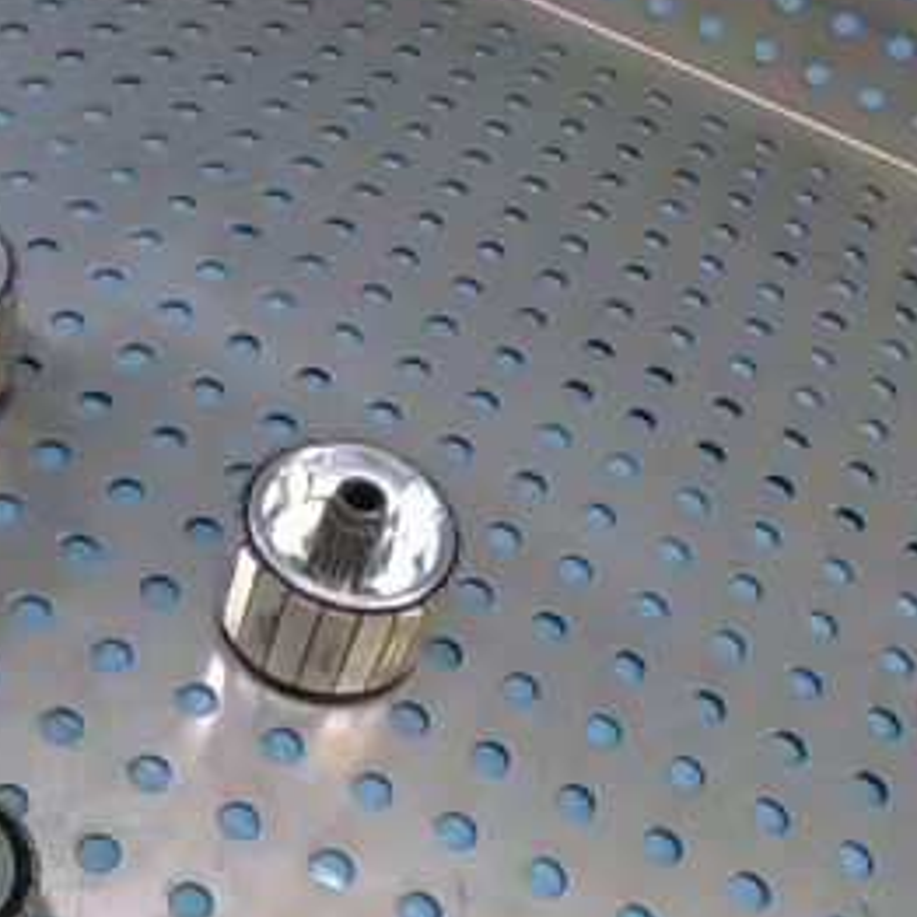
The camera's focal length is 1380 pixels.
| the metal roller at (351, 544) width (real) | 0.031 meters |
